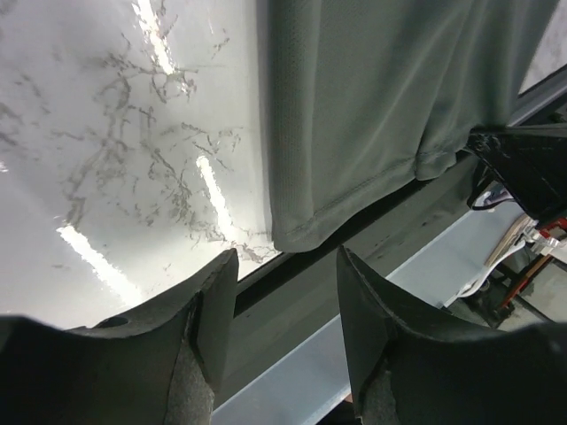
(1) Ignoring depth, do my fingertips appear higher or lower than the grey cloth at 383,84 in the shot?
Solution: lower
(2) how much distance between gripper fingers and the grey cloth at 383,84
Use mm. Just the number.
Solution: 101
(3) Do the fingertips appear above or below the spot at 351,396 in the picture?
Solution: above
